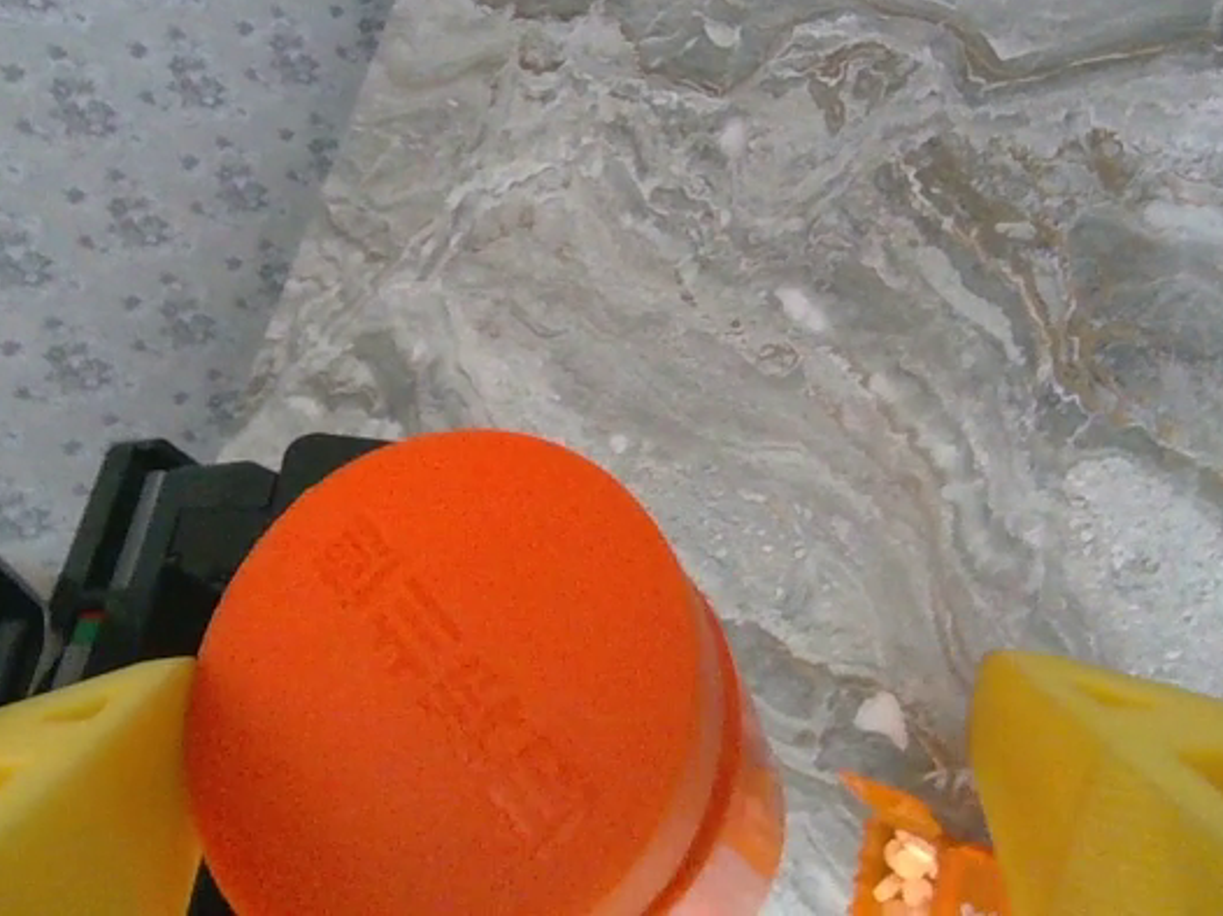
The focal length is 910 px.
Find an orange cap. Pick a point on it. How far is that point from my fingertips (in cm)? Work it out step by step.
Where the fingertips would meet: at (597, 702), depth ≈ 9.3 cm
Orange cap: at (456, 712), depth ≈ 8.1 cm
Forward = object depth − fingertip depth = 8.1 − 9.3 = -1.2 cm
Right of the fingertips ≈ -1.3 cm
Down from the fingertips ≈ -0.4 cm
Distance = √(forward² + right² + down²) = √((-1.2)² + (-1.3)² + (-0.4)²) = 1.8 cm
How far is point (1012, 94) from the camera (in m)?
0.39
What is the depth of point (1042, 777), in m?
0.08
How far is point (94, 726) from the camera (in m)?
0.07
